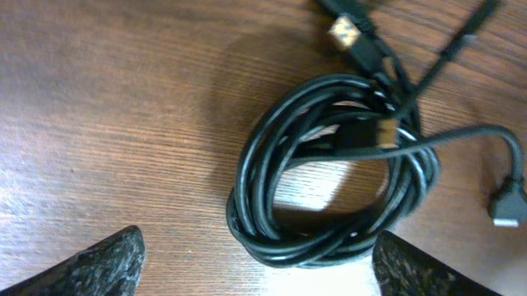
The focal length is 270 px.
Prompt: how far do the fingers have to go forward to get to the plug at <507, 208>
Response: ~86 mm

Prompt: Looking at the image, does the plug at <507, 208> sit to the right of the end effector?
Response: yes

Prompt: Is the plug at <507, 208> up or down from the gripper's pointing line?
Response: down

